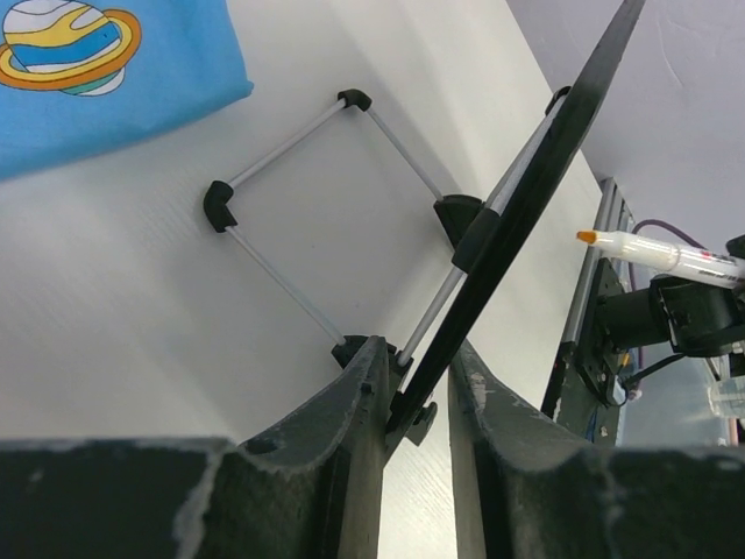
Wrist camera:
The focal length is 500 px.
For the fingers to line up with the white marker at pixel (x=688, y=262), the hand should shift 8 centimetres to the right.
